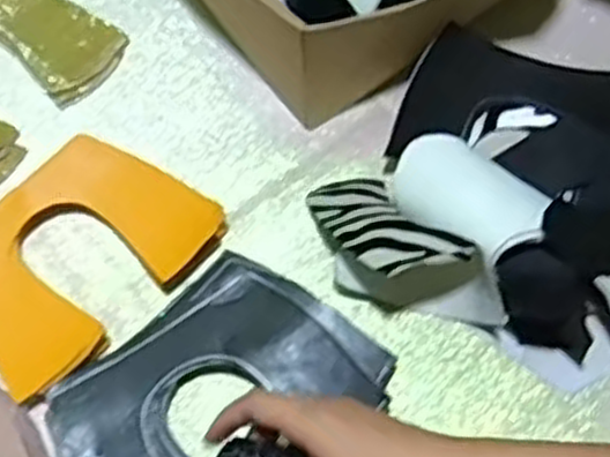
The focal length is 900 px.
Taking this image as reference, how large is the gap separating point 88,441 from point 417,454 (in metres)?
0.210

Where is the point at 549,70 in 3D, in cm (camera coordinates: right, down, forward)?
(17.0, -11.0, 62.6)

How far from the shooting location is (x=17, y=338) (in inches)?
21.90

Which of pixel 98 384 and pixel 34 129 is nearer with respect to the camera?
pixel 98 384

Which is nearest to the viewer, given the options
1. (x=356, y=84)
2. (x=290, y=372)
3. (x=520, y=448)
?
(x=520, y=448)

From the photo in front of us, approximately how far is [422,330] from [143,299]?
0.180 m

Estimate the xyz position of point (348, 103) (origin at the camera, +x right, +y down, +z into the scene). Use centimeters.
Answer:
(3.0, -8.6, 62.1)

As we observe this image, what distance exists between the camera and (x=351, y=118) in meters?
0.631

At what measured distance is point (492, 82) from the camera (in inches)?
24.24

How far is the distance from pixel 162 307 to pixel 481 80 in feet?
0.867

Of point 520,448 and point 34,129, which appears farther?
point 34,129

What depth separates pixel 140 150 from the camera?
635 mm

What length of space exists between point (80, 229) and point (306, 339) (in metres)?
0.183

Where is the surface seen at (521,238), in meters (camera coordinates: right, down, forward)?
(0.130, 0.006, 0.536)

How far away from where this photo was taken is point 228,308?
0.557m

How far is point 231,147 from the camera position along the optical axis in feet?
2.062

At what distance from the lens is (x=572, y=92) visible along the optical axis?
615mm

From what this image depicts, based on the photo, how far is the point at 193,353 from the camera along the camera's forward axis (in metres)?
0.549

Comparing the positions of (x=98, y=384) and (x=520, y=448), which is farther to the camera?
(x=98, y=384)

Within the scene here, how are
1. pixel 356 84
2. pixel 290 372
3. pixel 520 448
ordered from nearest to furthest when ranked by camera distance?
pixel 520 448
pixel 290 372
pixel 356 84

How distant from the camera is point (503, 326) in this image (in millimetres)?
555

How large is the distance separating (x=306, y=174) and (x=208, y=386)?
0.516ft

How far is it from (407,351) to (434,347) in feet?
0.058
